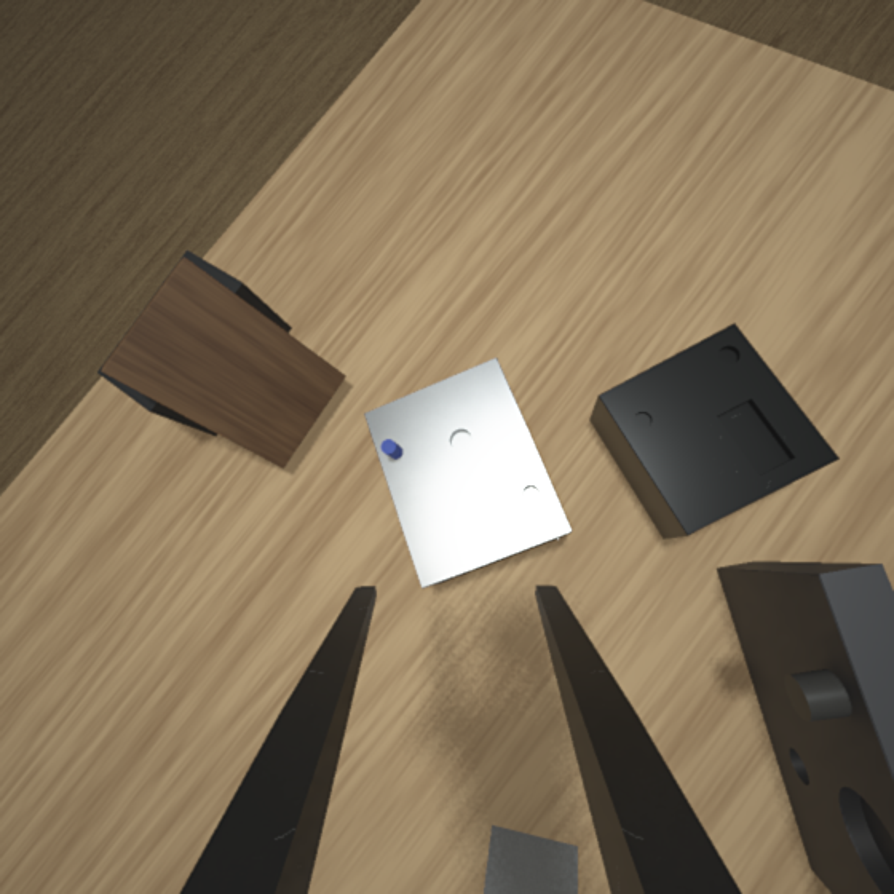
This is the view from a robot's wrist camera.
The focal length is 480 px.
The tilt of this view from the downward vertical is 17 degrees.
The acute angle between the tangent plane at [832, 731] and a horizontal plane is 90 degrees.
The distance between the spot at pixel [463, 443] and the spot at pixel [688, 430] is 0.127 m.
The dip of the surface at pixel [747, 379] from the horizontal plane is 0 degrees.
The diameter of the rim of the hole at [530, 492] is 0.010 m.
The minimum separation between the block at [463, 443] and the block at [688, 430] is 0.045 m.
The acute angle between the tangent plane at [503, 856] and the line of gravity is 44 degrees.
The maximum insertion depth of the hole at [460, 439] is 0.008 m.
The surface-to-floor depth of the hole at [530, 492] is 0.015 m.
